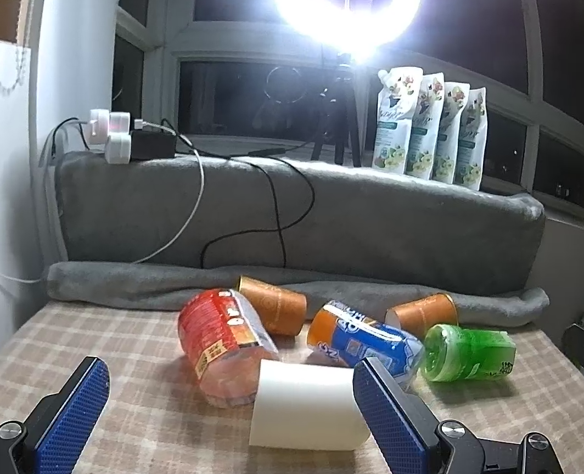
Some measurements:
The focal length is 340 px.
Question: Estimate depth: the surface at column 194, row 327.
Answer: 11.6 inches

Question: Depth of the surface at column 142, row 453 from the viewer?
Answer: 8.3 inches

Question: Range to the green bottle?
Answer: 12.9 inches

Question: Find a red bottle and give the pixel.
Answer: column 222, row 348

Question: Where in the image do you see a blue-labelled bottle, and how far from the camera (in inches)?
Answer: column 364, row 342, 13.0 inches

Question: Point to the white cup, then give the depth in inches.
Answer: column 307, row 408, 8.9 inches

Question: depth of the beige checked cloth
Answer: Not in frame

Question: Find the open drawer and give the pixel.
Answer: Can't see any open drawer

